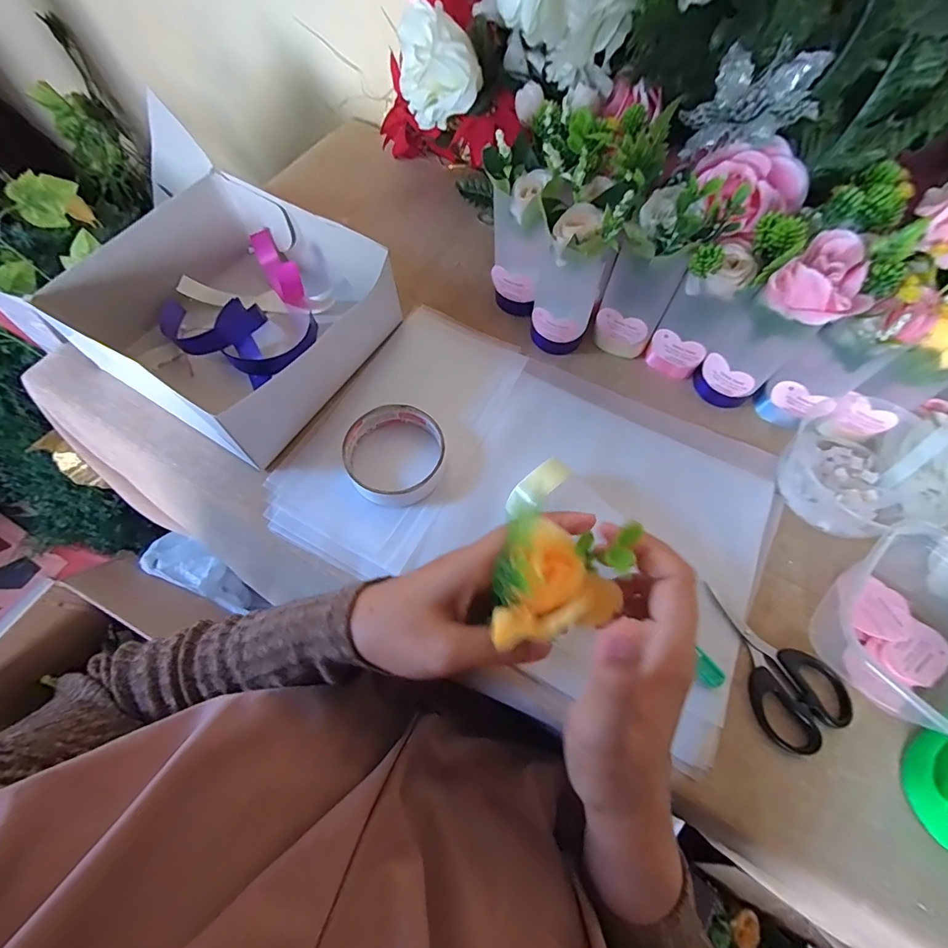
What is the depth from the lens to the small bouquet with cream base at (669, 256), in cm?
37.5
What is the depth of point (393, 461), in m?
0.362
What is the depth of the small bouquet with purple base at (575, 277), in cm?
38.0
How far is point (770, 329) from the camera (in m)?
0.333
